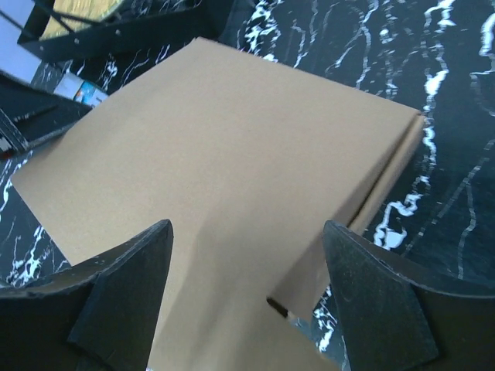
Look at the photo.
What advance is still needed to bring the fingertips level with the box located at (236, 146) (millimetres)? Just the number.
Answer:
74
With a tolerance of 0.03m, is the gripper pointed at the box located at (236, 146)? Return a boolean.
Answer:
true
